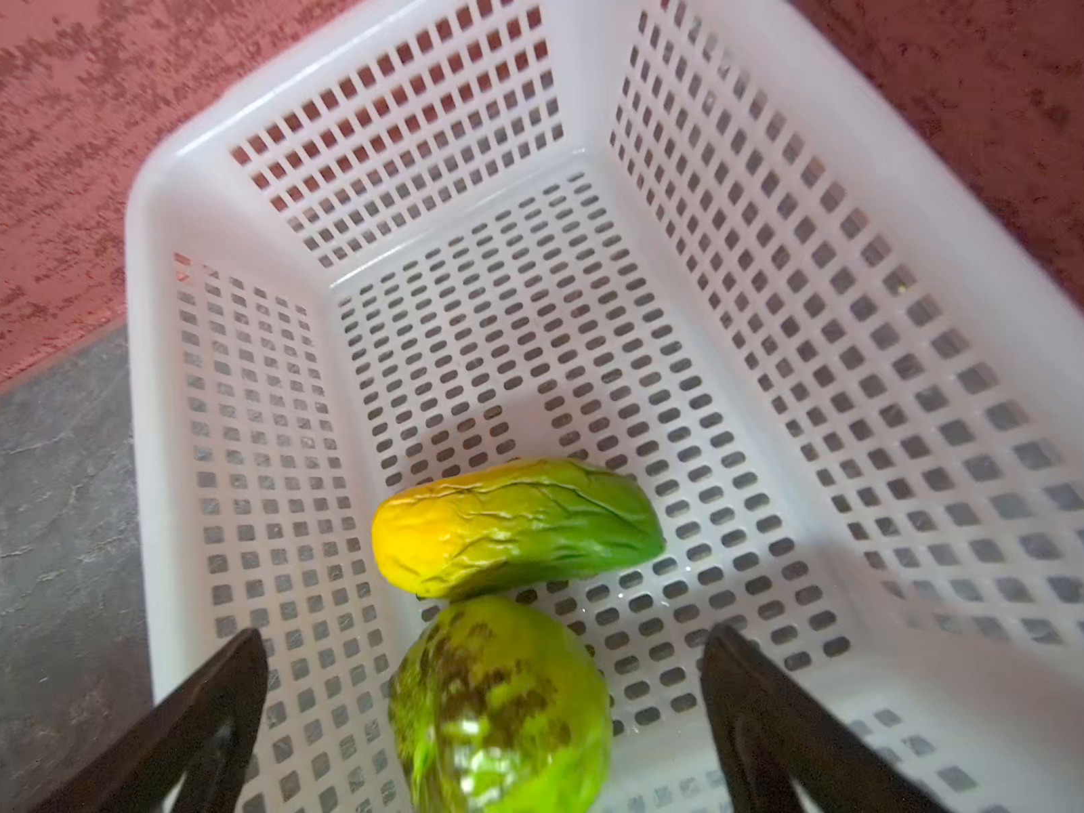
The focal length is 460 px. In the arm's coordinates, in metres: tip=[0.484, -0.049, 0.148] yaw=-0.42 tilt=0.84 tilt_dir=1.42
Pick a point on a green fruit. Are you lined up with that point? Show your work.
Green fruit: pixel (504, 702)
Where the gripper would land if it went straight down: (537, 624)
Error right in the picture ≈ -0.009 m
Error up in the picture ≈ -0.019 m
Picture right, in the arm's axes = (cos(yaw), sin(yaw)) = (cos(-0.42), sin(-0.42)) = (0.913, -0.408)
Picture up, in the arm's axes = (-sin(yaw), cos(yaw)) = (0.408, 0.913)
Move = error right × picture right + error up × picture up = -0.009 × (0.913, -0.408) + (-0.019) × (0.408, 0.913) = (-0.016, -0.014) m
New position = tip + move = (0.484, -0.049) + (-0.016, -0.014) = (0.468, -0.063) m
Length of the move = √((-0.016)² + (-0.014)²) = 0.021 m
Lined up (within 0.02 m)? 0.021 ≥ 0.02, so no
